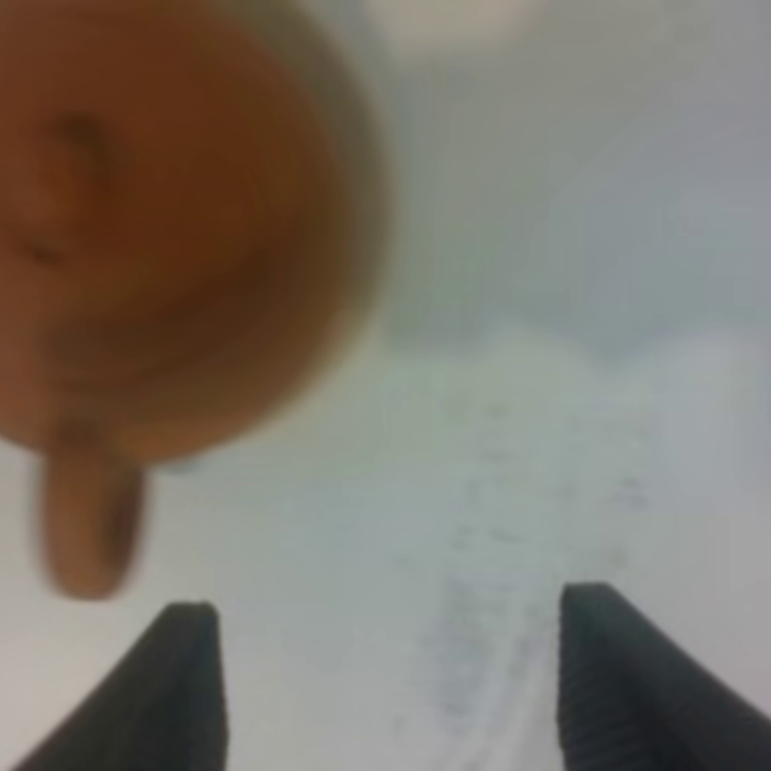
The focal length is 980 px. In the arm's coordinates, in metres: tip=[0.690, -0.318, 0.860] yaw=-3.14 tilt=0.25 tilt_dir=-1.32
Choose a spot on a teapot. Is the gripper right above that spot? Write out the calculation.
Teapot: at (111, 224)
Going straight down, the gripper lands at: (370, 426)
Offset right in the picture ≈ -0.053 m
Offset up in the picture ≈ 0.050 m
Picture right, in the arm's axes = (cos(yaw), sin(yaw)) = (cos(-3.14), sin(-3.14)) = (-1.000, -0.002)
Picture up, in the arm's axes = (-sin(yaw), cos(yaw)) = (0.002, -1.000)
Move = offset right * picture right + offset up * picture up = -0.053 * (-1.000, -0.002) + 0.050 * (0.002, -1.000) = (0.053, -0.050) m
Goal = tip + move = (0.690, -0.318) + (0.053, -0.050) = (0.743, -0.368) m
Length of the move = sqrt(0.053^2 + (-0.050)^2) = 0.073 m
Lined up (within 0.02 m)? 0.073 >= 0.02, so no
